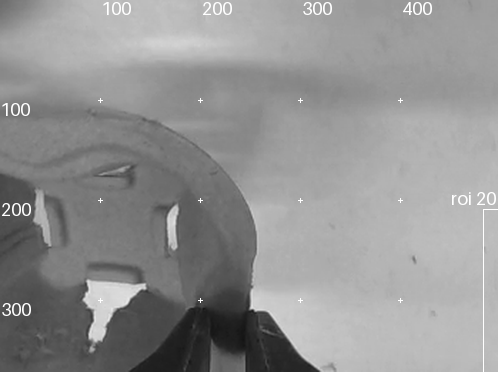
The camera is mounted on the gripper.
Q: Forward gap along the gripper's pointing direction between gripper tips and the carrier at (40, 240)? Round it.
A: 4 cm.
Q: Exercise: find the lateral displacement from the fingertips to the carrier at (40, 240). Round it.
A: Left 6 cm.
